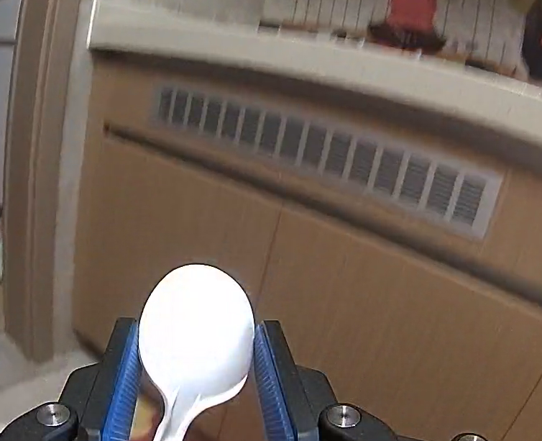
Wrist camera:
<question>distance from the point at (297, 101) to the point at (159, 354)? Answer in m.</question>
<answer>0.547 m</answer>
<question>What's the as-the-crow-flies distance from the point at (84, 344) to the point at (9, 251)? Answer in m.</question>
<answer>0.340 m</answer>
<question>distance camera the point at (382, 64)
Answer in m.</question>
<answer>0.515 m</answer>
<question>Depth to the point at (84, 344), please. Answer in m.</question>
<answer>1.104 m</answer>
